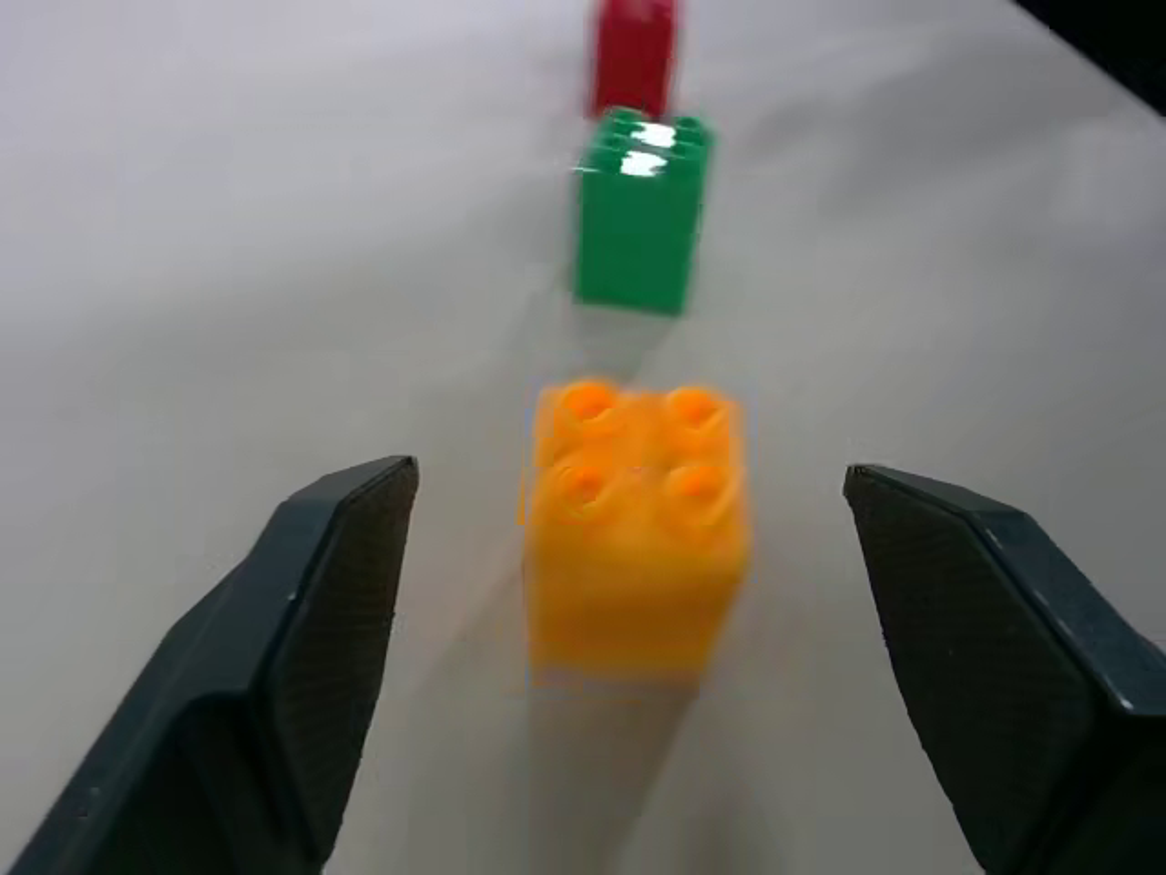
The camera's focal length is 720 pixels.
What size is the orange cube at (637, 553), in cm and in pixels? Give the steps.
True span ~ 4.9 cm
Opposite edges: (637, 392), (637, 677)
Span in the image = 677 - 392 = 285 px
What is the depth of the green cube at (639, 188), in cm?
18.2
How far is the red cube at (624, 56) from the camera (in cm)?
24.0
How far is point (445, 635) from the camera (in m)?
0.13
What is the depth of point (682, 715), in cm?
12.0
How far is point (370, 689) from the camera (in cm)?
7.9
